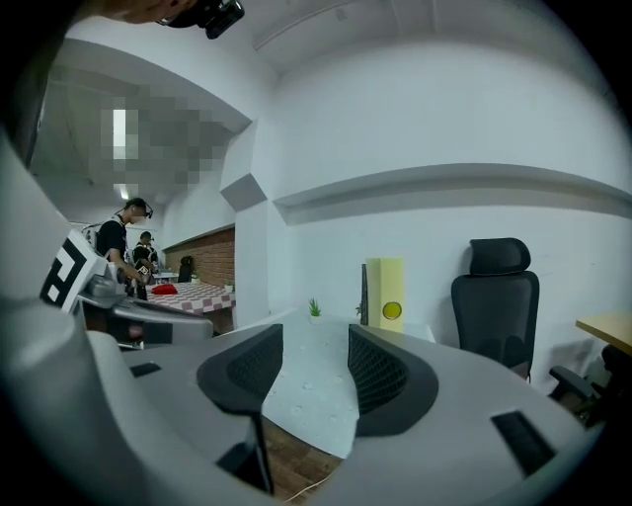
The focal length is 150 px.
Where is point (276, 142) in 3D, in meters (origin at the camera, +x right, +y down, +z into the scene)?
(-0.296, -0.824, 0.960)

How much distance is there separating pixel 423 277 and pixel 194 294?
74.77 inches

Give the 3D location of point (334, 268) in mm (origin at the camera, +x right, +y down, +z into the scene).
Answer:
(114, 99, 885)

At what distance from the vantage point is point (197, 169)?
6.751ft

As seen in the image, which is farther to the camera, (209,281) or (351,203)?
(209,281)

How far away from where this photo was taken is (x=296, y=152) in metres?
0.862

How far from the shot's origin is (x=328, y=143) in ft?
2.473

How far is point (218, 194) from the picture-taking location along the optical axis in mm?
1481

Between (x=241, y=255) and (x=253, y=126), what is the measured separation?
98.0 centimetres

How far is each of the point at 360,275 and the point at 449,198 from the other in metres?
0.632

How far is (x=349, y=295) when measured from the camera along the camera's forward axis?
0.831 m

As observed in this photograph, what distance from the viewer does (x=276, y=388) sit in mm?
289

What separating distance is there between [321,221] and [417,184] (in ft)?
1.965

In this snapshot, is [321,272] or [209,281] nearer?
[321,272]

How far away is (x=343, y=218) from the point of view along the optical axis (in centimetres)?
87.0

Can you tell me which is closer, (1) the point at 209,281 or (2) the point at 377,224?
(2) the point at 377,224

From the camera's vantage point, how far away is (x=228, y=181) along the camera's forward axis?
94.9 centimetres
